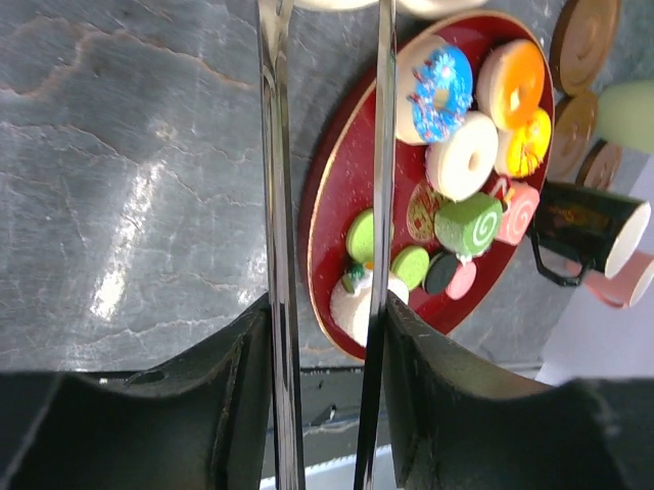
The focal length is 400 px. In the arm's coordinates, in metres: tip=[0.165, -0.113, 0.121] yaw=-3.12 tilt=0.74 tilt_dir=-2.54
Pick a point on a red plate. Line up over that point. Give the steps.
Red plate: at (339, 181)
Where the gripper would land: (206, 205)
Gap right in the picture ~ 0.093 m
Gap up in the picture ~ -0.004 m
Picture right, in the arm's axes = (cos(yaw), sin(yaw)) = (cos(-3.12), sin(-3.12)) = (-1.000, -0.022)
Picture up, in the arm's axes = (-sin(yaw), cos(yaw)) = (0.022, -1.000)
Move = gap right * picture right + gap up * picture up = 0.093 * (-1.000, -0.022) + (-0.004) * (0.022, -1.000) = (-0.093, 0.002) m
Goal = tip + move = (0.165, -0.113) + (-0.093, 0.002) = (0.072, -0.111) m
Length of the move = sqrt((-0.093)**2 + 0.002**2) = 0.093 m
Already lined up (within 0.02 m)? 0.093 >= 0.02, so no
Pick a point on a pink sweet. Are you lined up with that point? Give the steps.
Pink sweet: at (523, 199)
Where the gripper would land: (206, 205)
Gap right in the picture ~ 0.294 m
Gap up in the picture ~ -0.054 m
Picture right, in the arm's axes = (cos(yaw), sin(yaw)) = (cos(-3.12), sin(-3.12)) = (-1.000, -0.022)
Picture up, in the arm's axes = (-sin(yaw), cos(yaw)) = (0.022, -1.000)
Move = gap right * picture right + gap up * picture up = 0.294 * (-1.000, -0.022) + (-0.054) * (0.022, -1.000) = (-0.295, 0.048) m
Goal = tip + move = (0.165, -0.113) + (-0.295, 0.048) = (-0.130, -0.065) m
Length of the move = sqrt((-0.295)**2 + 0.048**2) = 0.299 m
Lined up (within 0.02 m)? 0.299 >= 0.02, so no
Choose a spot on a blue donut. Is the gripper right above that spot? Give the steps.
Blue donut: at (446, 70)
Where the gripper would land: (206, 205)
Gap right in the picture ~ 0.146 m
Gap up in the picture ~ 0.068 m
Picture right, in the arm's axes = (cos(yaw), sin(yaw)) = (cos(-3.12), sin(-3.12)) = (-1.000, -0.022)
Picture up, in the arm's axes = (-sin(yaw), cos(yaw)) = (0.022, -1.000)
Move = gap right * picture right + gap up * picture up = 0.146 * (-1.000, -0.022) + 0.068 * (0.022, -1.000) = (-0.145, -0.071) m
Goal = tip + move = (0.165, -0.113) + (-0.145, -0.071) = (0.020, -0.184) m
Length of the move = sqrt((-0.145)**2 + (-0.071)**2) = 0.161 m
Lined up (within 0.02 m)? 0.161 >= 0.02, so no
